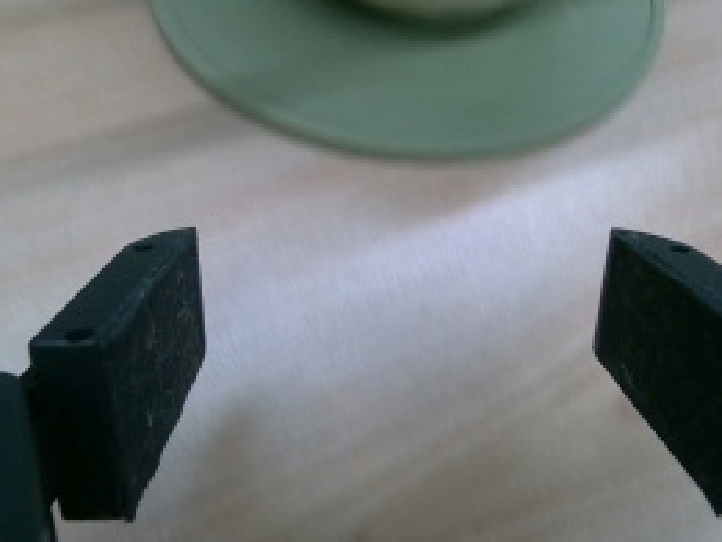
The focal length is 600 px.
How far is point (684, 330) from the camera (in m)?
0.077
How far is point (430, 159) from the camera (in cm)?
15.1
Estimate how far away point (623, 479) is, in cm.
11.3
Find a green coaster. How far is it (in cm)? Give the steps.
Pixel: (377, 84)
Opposite edges: (157, 15), (650, 56)
Apparent size = sqrt((650 - 157)^2 + (56 - 15)^2) = 495 px
Real size: about 14.2 cm
Depth = focal length * real size / apparent size = 600 * 14.2 / 495 = 17.2 cm
